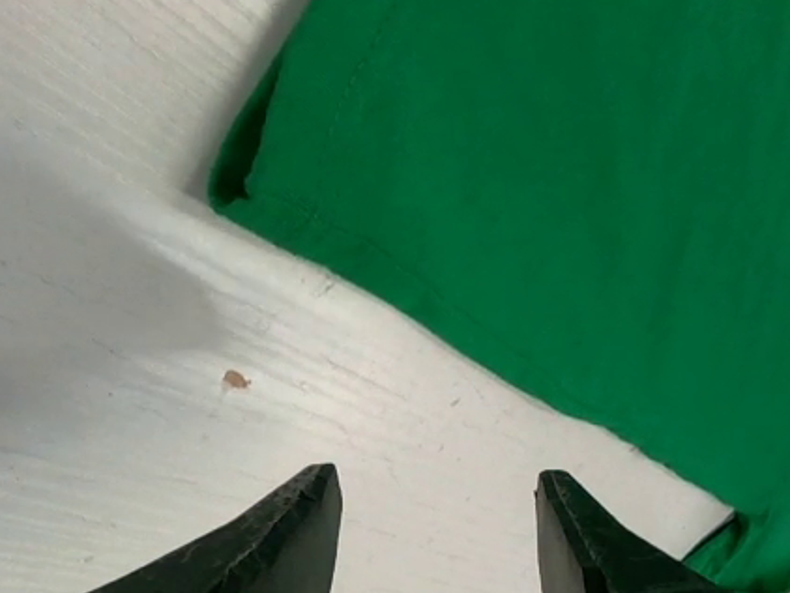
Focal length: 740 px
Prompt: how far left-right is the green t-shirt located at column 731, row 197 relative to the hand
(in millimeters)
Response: right by 92

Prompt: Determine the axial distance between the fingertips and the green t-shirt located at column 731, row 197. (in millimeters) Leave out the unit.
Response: 120

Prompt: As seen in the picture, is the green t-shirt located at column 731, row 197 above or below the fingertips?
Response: above

